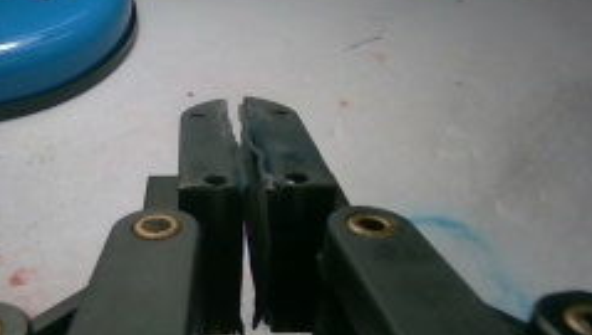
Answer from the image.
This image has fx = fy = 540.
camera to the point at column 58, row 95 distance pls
19.7 centimeters
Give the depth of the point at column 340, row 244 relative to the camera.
7.4 centimeters
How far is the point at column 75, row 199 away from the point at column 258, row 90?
9.2 centimeters
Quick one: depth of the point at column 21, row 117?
18.6 centimeters
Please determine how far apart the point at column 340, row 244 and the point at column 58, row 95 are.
16.2 centimeters
